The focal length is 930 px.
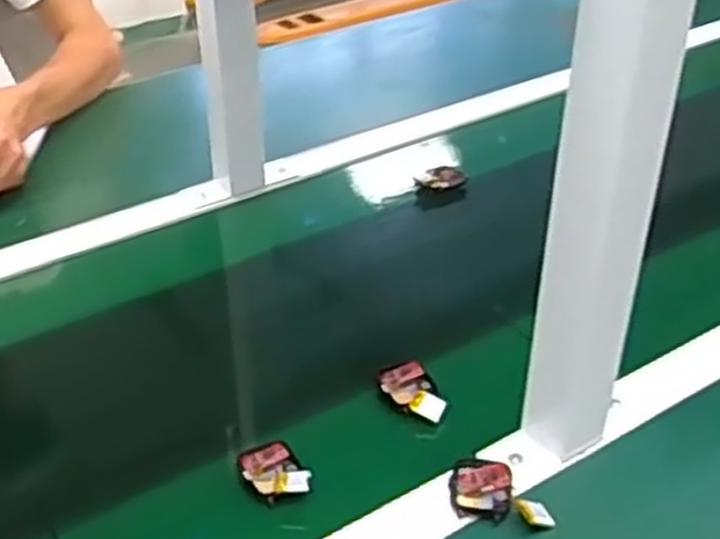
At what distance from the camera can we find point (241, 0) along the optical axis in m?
0.798

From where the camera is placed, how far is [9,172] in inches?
33.68

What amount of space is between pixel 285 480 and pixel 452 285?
384mm

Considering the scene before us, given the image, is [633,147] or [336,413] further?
[336,413]

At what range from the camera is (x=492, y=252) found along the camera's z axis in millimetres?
883

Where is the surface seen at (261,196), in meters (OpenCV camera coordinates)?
(-0.099, -0.074, 0.933)

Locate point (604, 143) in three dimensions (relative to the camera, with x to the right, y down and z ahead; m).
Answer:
(0.127, -0.065, 0.490)

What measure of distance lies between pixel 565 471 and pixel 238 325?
0.484 meters

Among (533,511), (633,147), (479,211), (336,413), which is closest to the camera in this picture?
(633,147)

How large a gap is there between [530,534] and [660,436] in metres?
0.125

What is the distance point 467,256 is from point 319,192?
161 mm

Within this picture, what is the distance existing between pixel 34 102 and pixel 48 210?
14.2cm

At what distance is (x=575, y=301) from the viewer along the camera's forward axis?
551 mm

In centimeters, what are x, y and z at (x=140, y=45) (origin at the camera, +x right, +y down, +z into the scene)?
(-58.8, -60.0, 247.7)

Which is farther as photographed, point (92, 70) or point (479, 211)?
point (92, 70)

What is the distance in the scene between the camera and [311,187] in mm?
929

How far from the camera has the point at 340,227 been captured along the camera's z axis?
93.4 centimetres

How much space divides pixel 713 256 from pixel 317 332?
40.2 centimetres

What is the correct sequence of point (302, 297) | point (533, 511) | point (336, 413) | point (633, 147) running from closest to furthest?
point (633, 147) → point (533, 511) → point (336, 413) → point (302, 297)

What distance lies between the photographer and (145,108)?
1.061 meters

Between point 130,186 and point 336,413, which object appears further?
point 130,186

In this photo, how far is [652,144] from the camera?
1.631 ft

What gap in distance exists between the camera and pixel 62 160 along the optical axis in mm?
1040
